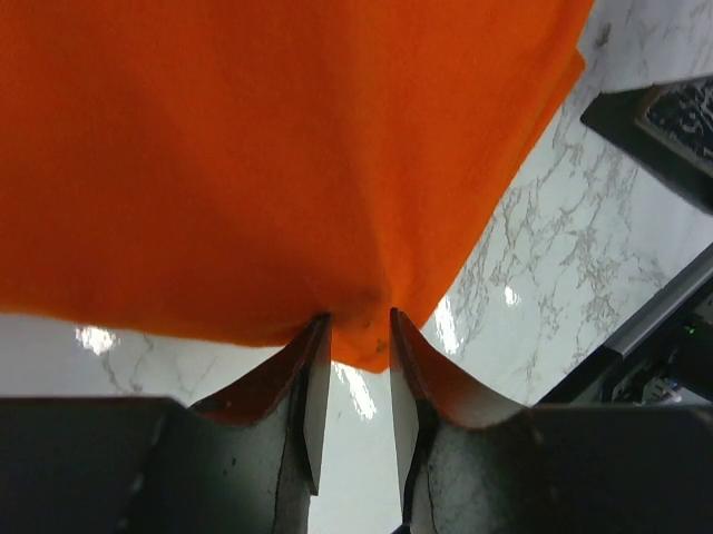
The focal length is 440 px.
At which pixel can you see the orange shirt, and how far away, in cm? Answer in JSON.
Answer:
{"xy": [279, 145], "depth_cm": 12.7}

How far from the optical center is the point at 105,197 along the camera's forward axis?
110 millimetres

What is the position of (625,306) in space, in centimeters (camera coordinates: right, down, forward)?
(20.3, 2.9, 33.5)

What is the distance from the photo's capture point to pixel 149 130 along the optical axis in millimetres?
109

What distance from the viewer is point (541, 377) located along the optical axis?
302 millimetres

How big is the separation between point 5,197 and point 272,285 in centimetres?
7.1

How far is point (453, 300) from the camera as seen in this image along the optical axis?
215mm

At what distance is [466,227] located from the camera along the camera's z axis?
17.6 centimetres

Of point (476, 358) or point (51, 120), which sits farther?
point (476, 358)

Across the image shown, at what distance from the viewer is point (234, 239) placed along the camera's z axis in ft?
0.427

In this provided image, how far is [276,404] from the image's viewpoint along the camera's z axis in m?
0.073

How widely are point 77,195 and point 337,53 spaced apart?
0.079m

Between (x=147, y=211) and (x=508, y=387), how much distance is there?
0.795ft

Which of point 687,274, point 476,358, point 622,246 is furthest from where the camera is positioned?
point 687,274

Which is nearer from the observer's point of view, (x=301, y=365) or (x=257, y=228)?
(x=301, y=365)

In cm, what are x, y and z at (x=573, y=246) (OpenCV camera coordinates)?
(12.4, -1.3, 25.6)

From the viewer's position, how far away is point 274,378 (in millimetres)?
90

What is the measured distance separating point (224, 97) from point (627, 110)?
16.7cm
